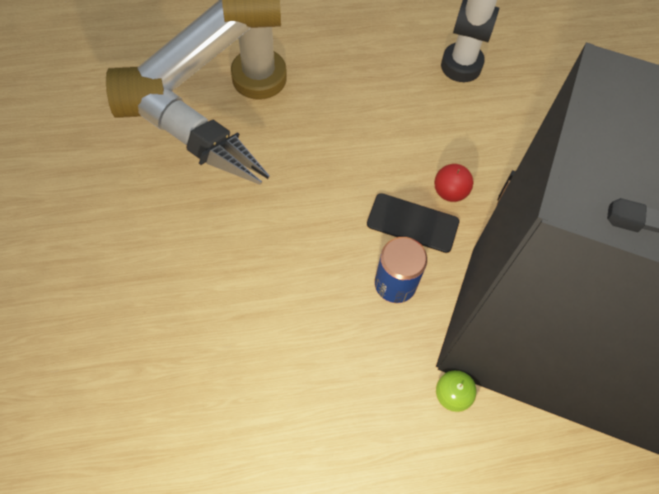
From where the picture was taken, the can located at (x=400, y=269) is about 96.9 centimetres away.
The range from the camera to pixel (x=236, y=156) is 105.3 centimetres.
The camera is separated from the plug located at (x=633, y=216) by 55.3 centimetres.
The distance from the camera to pixel (x=501, y=361) is 88.3 centimetres.
